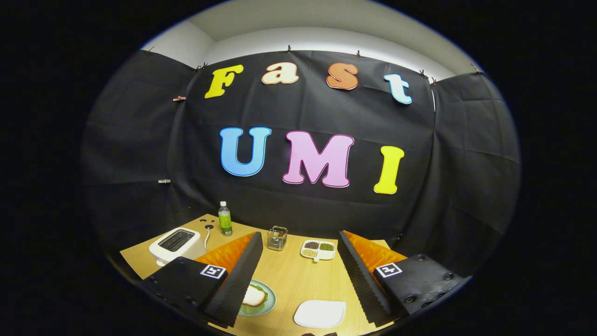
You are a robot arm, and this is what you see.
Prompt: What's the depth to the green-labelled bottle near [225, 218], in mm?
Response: 659 mm

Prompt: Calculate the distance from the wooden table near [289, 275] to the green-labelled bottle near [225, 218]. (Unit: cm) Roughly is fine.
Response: 44 cm

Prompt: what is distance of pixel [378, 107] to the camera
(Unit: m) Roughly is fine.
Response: 0.70 m

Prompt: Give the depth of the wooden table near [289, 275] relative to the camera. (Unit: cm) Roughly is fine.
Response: 45 cm

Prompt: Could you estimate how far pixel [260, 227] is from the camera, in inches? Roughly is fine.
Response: 34 in

